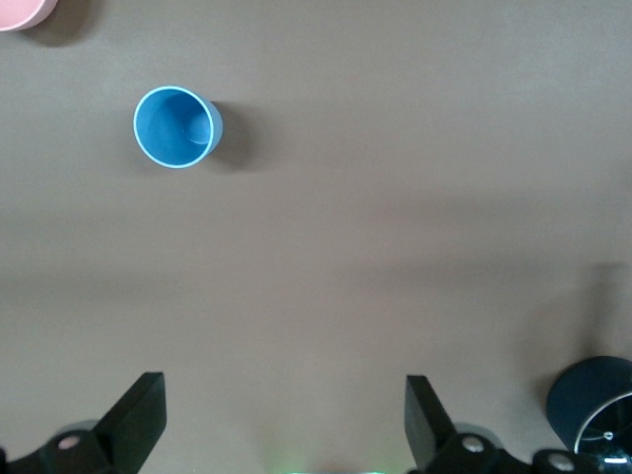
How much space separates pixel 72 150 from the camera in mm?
507

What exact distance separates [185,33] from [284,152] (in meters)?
0.177

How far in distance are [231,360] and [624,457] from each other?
1.828 ft

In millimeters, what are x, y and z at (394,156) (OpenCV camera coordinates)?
(98, -101, 514)

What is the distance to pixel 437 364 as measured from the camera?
1.983 ft

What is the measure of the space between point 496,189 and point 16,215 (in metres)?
0.628

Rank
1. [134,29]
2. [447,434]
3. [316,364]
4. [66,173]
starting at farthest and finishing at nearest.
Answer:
[316,364]
[66,173]
[134,29]
[447,434]

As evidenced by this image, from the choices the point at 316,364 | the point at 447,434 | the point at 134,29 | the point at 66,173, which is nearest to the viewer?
the point at 447,434

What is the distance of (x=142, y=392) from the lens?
13.2 centimetres

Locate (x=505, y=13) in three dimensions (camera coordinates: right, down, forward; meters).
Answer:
(0.220, -0.259, 0.468)

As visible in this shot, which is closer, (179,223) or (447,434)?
(447,434)

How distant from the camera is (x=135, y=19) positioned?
0.465 metres

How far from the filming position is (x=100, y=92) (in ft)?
1.600

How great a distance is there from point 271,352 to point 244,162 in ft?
0.901

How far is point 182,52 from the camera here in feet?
1.562

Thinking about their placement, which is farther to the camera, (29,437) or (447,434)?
(29,437)

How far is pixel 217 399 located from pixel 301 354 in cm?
15.0

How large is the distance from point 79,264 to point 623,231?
0.738 metres

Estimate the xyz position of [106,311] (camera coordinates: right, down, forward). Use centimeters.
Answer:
(-29.6, 10.6, 57.2)

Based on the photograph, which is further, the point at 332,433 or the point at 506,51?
the point at 332,433

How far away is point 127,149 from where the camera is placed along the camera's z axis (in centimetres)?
50.8

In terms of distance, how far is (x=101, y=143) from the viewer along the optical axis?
50.5cm

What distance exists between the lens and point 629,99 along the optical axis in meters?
0.497
